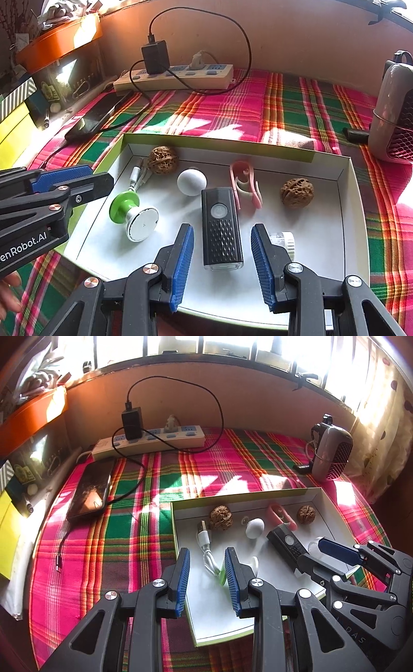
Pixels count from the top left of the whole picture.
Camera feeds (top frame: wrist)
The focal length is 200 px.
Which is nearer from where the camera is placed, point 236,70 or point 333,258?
point 333,258

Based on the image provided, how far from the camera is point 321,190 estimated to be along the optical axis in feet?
0.572

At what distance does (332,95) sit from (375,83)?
0.470ft

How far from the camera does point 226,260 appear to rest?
12.3 centimetres

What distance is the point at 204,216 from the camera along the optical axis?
0.149m

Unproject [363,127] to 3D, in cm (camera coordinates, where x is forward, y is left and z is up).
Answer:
(24.8, -24.9, 7.1)

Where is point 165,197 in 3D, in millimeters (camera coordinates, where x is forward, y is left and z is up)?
(192, 40, -28)

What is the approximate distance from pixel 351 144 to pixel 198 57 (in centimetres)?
31.2

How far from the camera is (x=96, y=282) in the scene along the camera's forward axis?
2.55 inches

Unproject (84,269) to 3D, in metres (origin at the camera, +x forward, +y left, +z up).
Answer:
(0.113, 0.089, -0.070)

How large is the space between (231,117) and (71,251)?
256mm

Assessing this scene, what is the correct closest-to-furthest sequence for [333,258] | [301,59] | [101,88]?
[333,258], [301,59], [101,88]

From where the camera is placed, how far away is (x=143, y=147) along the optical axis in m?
0.224

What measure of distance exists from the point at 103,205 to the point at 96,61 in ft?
1.576

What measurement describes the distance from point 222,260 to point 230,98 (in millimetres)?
263

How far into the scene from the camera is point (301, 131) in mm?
244

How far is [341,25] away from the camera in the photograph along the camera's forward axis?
0.851ft

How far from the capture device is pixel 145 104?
343mm

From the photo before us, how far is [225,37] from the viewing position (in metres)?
0.380

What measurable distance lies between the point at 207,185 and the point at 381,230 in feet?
0.611

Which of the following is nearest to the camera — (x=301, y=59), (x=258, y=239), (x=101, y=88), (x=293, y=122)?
(x=258, y=239)

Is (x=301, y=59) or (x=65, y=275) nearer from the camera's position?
(x=65, y=275)

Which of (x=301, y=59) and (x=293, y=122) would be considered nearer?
(x=293, y=122)
